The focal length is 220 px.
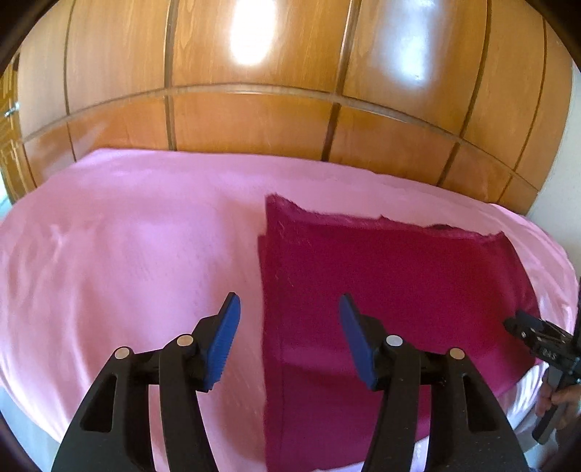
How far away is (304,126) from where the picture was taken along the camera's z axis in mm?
444

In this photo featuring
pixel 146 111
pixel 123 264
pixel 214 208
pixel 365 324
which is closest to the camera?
pixel 365 324

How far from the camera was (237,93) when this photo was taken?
389 mm

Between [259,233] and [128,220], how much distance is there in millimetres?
185

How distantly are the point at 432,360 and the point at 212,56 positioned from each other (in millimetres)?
549

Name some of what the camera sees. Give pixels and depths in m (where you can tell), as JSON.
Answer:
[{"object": "dark red garment", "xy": [381, 283]}, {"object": "pink sheet", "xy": [127, 254], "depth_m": 0.204}]

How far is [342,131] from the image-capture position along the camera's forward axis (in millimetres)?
450

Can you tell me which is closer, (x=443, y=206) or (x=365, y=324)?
(x=365, y=324)

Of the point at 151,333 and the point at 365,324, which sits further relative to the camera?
the point at 151,333

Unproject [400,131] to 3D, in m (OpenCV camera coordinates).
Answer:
(0.263, -0.261, 0.443)

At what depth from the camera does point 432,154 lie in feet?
1.57

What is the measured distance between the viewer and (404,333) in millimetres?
159

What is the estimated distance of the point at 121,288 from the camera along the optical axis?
17.3 centimetres

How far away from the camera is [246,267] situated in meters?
0.22

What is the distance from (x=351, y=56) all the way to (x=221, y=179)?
369 millimetres

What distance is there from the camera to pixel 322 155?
0.49 m

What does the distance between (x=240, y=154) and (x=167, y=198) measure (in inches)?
8.30

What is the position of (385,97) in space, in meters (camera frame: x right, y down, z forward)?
(0.211, -0.319, 0.391)
